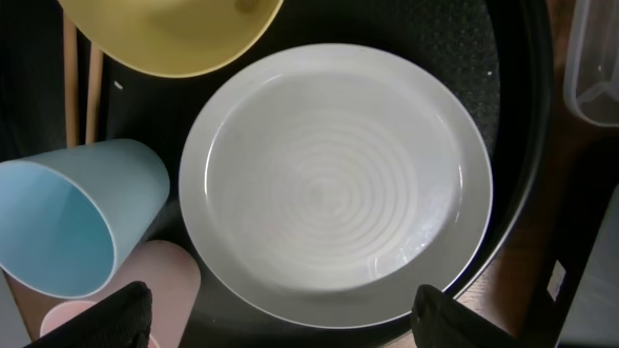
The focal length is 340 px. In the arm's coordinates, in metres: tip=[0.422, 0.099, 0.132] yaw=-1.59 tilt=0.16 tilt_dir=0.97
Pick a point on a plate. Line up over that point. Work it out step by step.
Plate: pixel (337, 185)
Spot straight below the gripper: (309, 162)
Offset right in the picture ≈ 0.019 m
Offset up in the picture ≈ -0.015 m
Picture right, in the arm's axes = (cos(yaw), sin(yaw)) = (cos(-1.59), sin(-1.59)) = (-0.019, -1.000)
Picture up, in the arm's axes = (-sin(yaw), cos(yaw)) = (1.000, -0.019)
Move = offset right × picture right + offset up × picture up = 0.019 × (-0.019, -1.000) + (-0.015) × (1.000, -0.019) = (-0.015, -0.019) m
Goal = tip + move = (0.422, 0.099) + (-0.015, -0.019) = (0.407, 0.080) m
Length of the move = √((-0.015)² + (-0.019)²) = 0.024 m
Lined up before the move (within 0.02 m)? 0.024 ≥ 0.02, so no
